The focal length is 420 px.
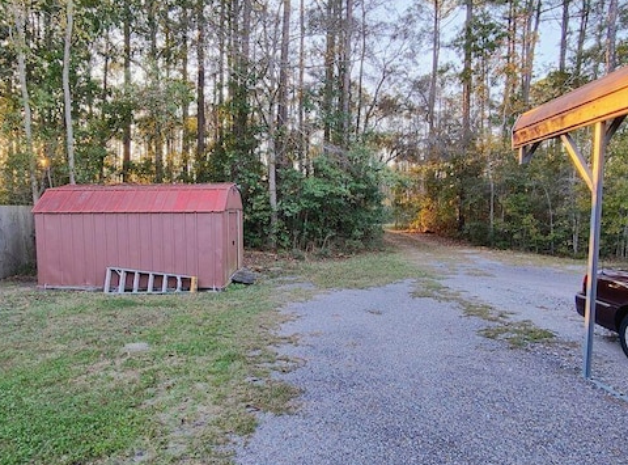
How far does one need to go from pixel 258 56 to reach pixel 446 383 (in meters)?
10.8

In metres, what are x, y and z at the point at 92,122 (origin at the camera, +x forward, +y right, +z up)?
(12.14, -6.64, 3.28)

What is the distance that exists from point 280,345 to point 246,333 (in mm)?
577

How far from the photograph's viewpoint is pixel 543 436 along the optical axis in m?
2.76

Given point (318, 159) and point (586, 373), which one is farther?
point (318, 159)

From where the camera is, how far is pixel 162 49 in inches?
566

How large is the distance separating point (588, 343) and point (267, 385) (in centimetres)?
281

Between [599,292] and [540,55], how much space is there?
612 inches

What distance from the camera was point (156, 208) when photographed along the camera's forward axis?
25.5 feet

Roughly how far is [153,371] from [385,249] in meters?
12.1

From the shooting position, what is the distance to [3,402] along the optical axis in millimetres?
2854

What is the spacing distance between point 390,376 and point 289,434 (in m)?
1.32

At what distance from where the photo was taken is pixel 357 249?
14149mm

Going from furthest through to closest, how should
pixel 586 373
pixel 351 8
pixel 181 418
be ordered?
1. pixel 351 8
2. pixel 586 373
3. pixel 181 418

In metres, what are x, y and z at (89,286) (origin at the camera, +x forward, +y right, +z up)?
(7.77, -4.36, -1.04)

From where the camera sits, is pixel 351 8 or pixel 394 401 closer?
pixel 394 401

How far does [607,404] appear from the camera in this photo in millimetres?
3271

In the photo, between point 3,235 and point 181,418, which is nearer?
point 181,418

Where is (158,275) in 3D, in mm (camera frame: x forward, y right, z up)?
(7762, -2972, -830)

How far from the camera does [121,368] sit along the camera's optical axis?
11.9ft

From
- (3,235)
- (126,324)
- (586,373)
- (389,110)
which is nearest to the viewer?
(586,373)

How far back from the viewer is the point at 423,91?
18.6 m

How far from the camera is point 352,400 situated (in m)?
3.21
